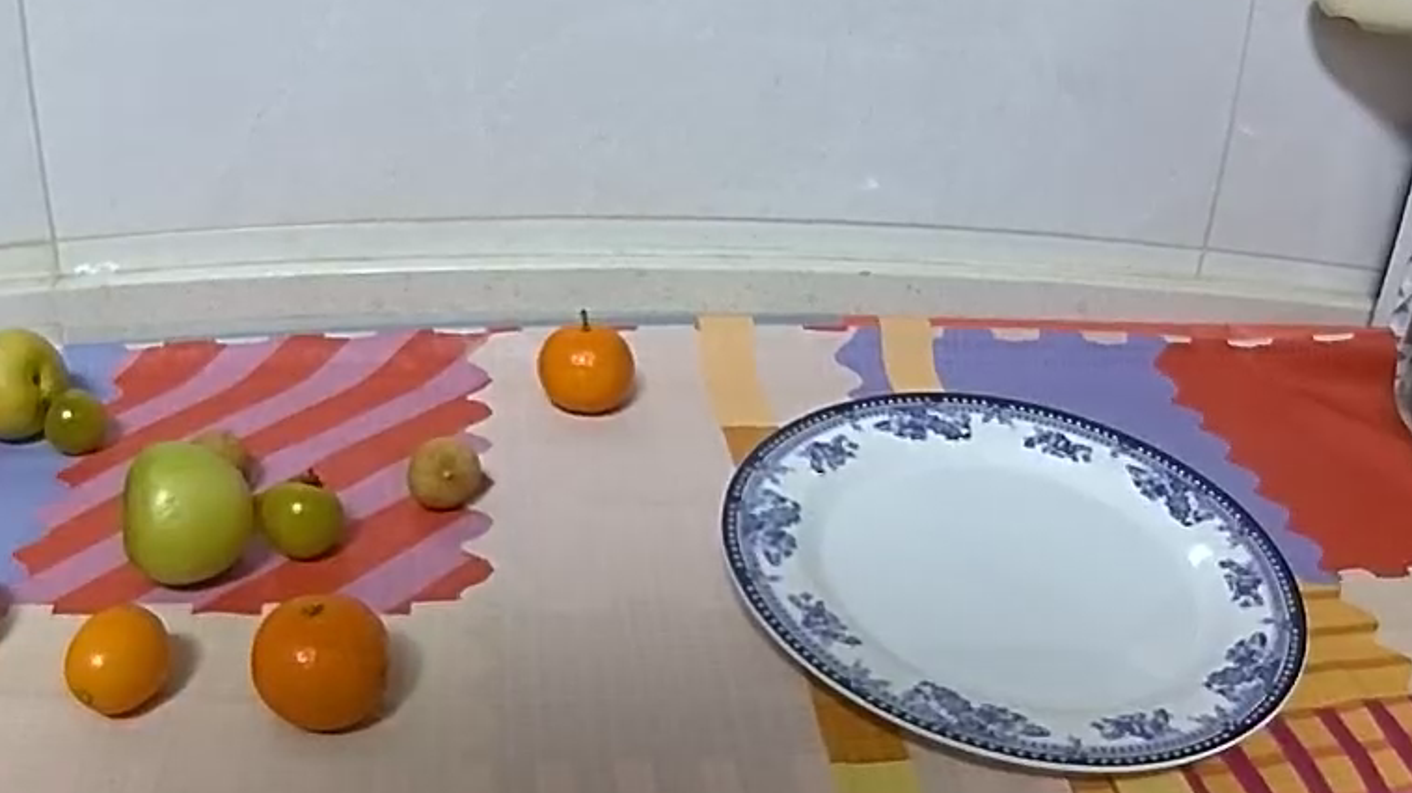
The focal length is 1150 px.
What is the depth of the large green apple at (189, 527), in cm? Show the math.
Physical size ≈ 4.7 cm
Endpoints: (189, 443), (189, 585)
Apparent size = 585 - 443 = 142 px
Depth = focal length × physical size / apparent size = 1150 × 4.7 / 142 = 38.1 cm
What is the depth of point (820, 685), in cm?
35.2
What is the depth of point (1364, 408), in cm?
52.0
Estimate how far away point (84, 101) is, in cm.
46.4
